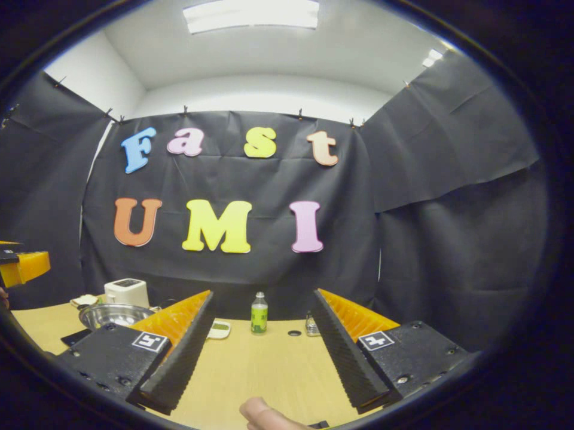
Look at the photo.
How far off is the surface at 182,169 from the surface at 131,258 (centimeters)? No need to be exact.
65 cm.
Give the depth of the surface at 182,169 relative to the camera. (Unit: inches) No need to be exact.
38 in.
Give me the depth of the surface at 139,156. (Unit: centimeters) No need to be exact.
85 cm.
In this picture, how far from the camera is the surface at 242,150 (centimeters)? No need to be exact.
107 cm.
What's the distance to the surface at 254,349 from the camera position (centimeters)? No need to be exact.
48 cm.
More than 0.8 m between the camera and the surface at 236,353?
No.
